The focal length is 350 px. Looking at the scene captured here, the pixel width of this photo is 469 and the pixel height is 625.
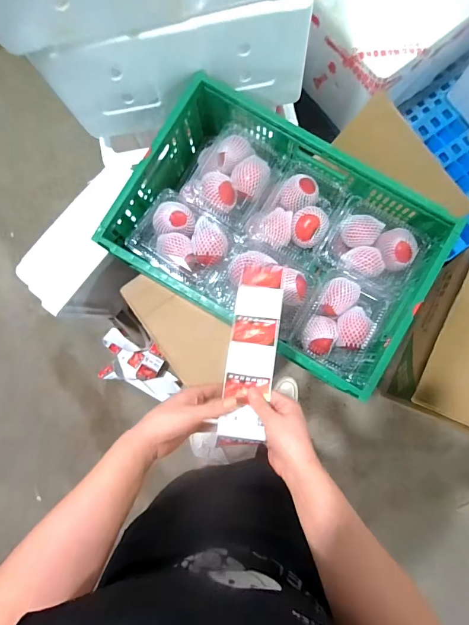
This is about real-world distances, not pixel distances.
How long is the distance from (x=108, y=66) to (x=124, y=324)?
84.3 cm

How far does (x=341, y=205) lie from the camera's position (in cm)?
74.6

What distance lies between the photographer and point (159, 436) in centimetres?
40.3

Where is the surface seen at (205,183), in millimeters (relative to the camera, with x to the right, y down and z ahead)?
(-60, -271, 752)

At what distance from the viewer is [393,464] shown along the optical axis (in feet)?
4.139

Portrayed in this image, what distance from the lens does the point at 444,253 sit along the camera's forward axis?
0.655m

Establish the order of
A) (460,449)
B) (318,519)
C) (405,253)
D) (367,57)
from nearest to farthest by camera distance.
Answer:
(318,519) < (405,253) < (367,57) < (460,449)

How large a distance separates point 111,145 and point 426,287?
2.714ft

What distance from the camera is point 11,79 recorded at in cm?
123.9

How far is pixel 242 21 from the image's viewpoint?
1.996 ft

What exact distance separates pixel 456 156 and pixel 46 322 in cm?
153.2

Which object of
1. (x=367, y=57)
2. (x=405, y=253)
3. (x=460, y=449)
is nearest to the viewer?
(x=405, y=253)

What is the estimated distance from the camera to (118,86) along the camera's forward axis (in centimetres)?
71.7

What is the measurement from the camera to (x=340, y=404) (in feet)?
4.145

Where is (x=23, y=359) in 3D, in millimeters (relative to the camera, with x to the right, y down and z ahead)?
(-767, 172, 1315)

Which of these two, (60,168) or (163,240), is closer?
(163,240)

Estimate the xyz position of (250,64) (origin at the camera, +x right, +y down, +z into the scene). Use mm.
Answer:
(33, -488, 706)

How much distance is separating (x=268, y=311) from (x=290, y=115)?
2.222ft

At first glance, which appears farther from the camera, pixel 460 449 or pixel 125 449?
pixel 460 449

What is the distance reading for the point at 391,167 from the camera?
829 millimetres

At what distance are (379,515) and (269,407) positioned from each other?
1136 mm

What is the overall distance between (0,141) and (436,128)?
150.4 cm

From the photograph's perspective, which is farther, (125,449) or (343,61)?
(343,61)
